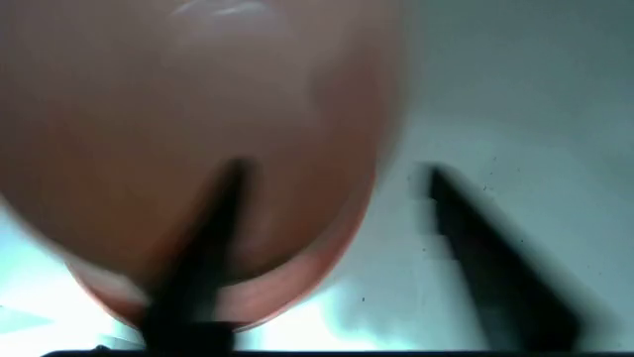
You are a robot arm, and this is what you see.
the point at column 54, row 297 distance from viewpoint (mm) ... 157
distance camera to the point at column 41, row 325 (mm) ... 156
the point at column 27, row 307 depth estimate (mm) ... 158
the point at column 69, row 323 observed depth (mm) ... 154
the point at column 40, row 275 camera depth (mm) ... 160
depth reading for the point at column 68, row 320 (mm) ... 154
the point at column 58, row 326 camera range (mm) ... 155
